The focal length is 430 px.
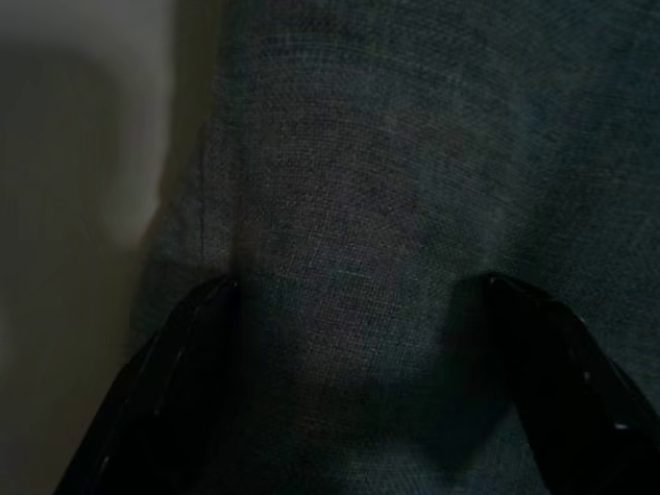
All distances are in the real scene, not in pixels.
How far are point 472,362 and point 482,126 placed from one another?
0.176 feet

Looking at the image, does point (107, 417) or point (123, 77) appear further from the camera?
point (123, 77)

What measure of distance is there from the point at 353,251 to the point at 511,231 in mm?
39

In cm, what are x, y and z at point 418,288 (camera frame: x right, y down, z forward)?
(1.9, 0.9, 9.3)

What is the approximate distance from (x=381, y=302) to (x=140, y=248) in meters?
0.066

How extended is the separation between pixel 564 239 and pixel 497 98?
0.038 m

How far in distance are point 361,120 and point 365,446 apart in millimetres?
70

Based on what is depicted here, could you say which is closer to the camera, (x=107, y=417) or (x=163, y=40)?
(x=107, y=417)

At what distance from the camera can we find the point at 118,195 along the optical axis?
109mm

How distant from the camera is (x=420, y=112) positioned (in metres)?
0.082

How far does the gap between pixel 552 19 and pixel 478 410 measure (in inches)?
3.40

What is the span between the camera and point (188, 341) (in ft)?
0.248

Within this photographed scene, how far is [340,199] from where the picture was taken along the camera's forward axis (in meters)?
0.085

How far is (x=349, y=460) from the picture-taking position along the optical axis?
0.094 meters

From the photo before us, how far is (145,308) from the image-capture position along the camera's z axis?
0.110 metres

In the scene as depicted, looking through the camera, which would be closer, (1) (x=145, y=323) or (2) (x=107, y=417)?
(2) (x=107, y=417)

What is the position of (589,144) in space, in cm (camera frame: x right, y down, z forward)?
(5.7, -2.3, 9.3)

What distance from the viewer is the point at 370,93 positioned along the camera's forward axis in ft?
0.262

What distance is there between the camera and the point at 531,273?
10.2cm

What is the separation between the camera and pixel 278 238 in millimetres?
90

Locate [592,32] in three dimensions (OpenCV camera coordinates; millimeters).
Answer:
(54, -44, 86)
